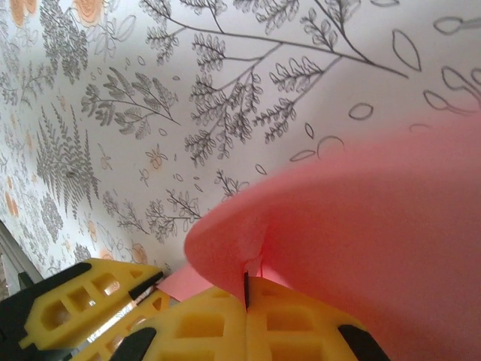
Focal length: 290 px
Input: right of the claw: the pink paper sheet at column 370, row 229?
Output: Yes
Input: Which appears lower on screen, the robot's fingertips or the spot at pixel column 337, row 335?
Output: The spot at pixel column 337, row 335
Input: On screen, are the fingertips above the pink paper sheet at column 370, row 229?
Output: No
